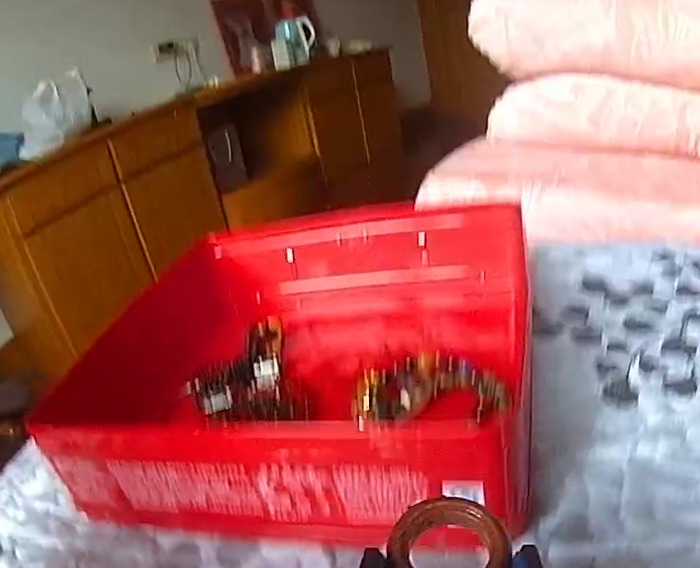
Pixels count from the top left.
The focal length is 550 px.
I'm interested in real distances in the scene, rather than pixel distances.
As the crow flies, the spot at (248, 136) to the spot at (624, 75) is 1.82 m.
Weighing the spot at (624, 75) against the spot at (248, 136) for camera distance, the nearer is the spot at (624, 75).
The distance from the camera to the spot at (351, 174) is 2.70 m.
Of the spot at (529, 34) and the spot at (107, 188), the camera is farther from the spot at (107, 188).
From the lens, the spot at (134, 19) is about 2.07 m away.
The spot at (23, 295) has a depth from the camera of 1.51 m.
